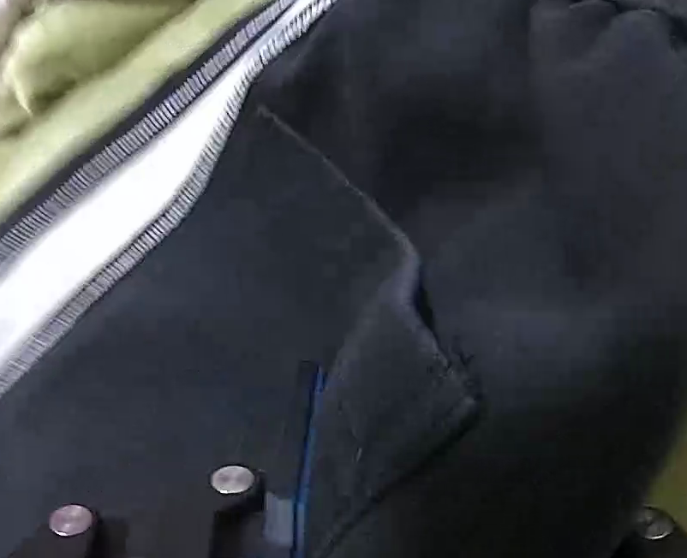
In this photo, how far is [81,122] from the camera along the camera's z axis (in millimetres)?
393

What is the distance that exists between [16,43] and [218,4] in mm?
241

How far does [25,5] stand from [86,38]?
10.8 centimetres

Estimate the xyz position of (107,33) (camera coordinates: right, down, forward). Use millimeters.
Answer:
(-228, -230, 428)

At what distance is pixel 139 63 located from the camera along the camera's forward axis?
40.2cm

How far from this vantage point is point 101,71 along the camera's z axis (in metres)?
0.452

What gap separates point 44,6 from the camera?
43.1cm

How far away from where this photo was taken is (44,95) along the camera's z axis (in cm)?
46.2

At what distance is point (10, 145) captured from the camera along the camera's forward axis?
0.499 m

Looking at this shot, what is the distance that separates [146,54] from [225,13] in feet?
0.300

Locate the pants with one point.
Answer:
(565, 192)

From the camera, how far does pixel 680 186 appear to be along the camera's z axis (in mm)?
96

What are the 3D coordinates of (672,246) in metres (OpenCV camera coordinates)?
(0.065, -0.005, 0.090)

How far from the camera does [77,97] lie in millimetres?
453
